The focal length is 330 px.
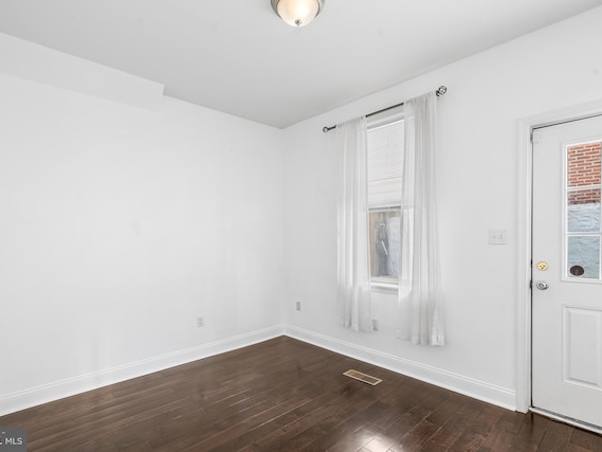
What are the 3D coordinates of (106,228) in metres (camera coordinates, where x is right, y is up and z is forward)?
(-1.85, -0.02, 3.08)

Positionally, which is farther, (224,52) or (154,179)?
(154,179)

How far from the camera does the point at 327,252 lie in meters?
4.09

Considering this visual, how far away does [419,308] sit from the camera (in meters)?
3.05

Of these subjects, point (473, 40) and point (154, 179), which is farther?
point (154, 179)

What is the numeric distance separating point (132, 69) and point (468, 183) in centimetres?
314

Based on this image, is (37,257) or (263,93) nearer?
(37,257)

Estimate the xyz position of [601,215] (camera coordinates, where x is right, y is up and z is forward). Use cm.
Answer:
(207, 7, 233)

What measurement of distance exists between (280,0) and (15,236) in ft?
8.87

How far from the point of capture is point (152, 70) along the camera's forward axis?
297cm

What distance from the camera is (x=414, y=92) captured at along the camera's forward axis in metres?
3.22

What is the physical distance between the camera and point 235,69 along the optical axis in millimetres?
3015

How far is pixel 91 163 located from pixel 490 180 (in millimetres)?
3508

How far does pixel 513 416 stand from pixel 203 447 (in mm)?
2273

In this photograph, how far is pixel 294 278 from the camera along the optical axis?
14.7 ft

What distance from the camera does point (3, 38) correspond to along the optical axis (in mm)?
2416

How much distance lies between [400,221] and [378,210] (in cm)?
38

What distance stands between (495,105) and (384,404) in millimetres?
2598

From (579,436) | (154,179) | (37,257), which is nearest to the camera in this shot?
(579,436)

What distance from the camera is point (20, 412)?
8.36ft

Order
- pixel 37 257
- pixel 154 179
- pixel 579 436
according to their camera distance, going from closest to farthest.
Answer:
pixel 579 436 → pixel 37 257 → pixel 154 179

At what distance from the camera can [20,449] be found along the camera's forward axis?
1.81 m

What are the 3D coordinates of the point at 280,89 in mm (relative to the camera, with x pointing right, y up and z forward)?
(-214, 1425, 3441)
